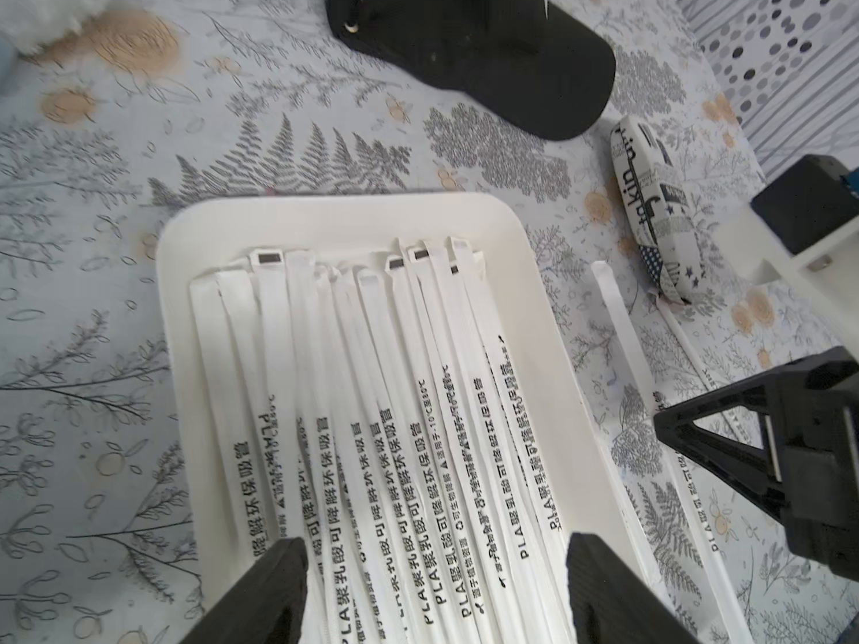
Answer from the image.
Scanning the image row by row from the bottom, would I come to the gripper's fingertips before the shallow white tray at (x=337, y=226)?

yes

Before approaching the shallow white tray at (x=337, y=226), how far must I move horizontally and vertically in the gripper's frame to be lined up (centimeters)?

left 4.9cm / up 4.1cm

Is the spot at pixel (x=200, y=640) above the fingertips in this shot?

no

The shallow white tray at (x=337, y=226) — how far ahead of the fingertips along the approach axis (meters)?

0.146m

